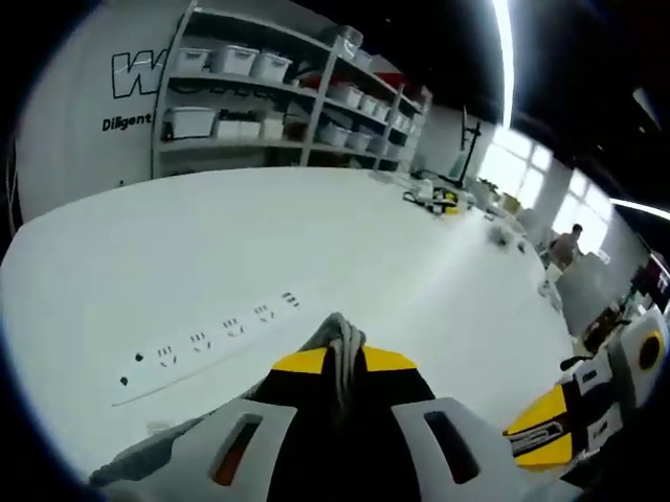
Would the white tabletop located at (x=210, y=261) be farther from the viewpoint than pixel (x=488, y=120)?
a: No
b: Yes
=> a: No
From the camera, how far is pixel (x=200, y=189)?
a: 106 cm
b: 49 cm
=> b: 49 cm
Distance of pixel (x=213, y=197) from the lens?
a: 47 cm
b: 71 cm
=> a: 47 cm
